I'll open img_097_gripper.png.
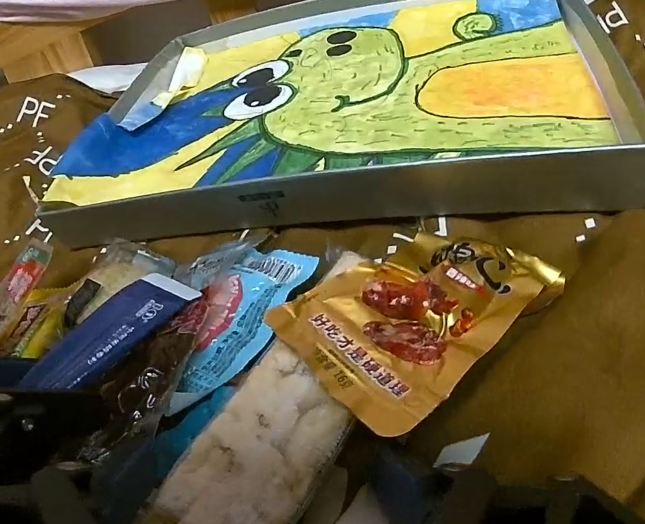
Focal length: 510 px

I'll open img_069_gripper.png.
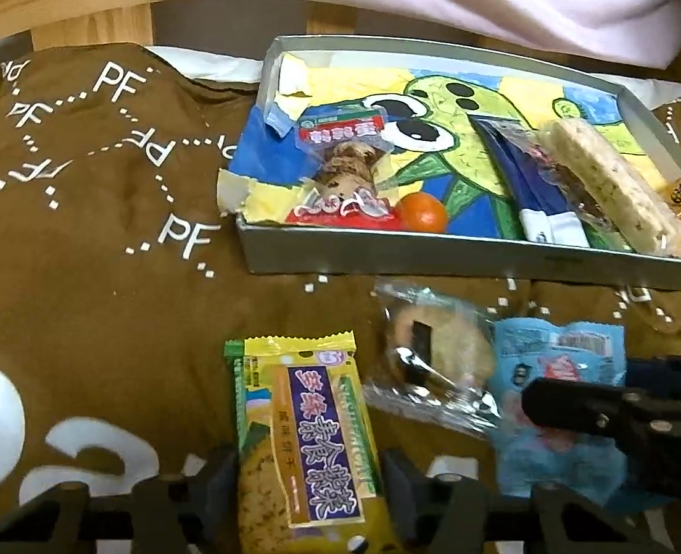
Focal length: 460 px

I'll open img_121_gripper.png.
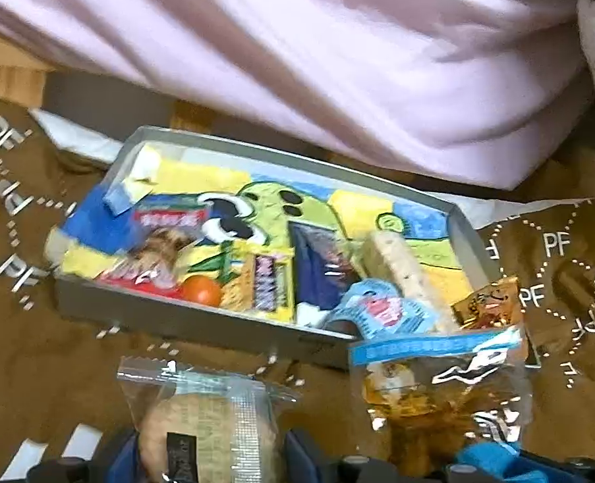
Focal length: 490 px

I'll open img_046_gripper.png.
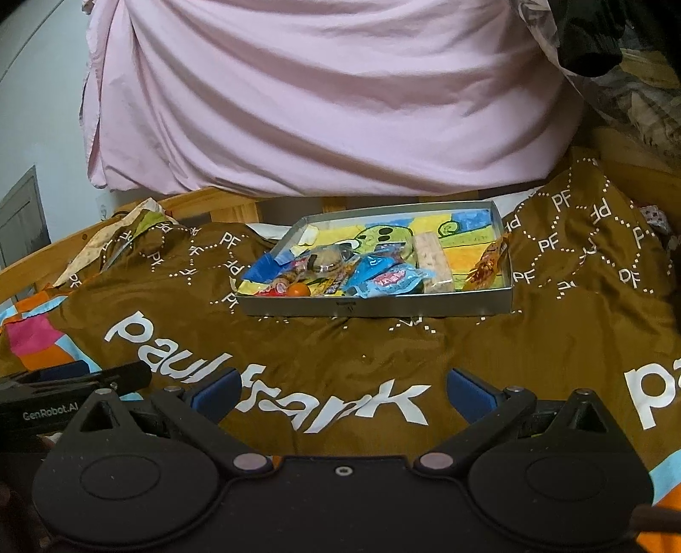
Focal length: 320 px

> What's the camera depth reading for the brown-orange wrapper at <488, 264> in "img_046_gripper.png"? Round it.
approx. 32cm
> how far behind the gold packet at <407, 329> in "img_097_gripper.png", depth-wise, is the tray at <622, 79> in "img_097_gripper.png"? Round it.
approx. 6cm
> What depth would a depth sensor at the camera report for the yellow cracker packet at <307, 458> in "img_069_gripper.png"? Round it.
approx. 13cm
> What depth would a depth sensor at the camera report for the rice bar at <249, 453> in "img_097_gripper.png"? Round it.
approx. 13cm
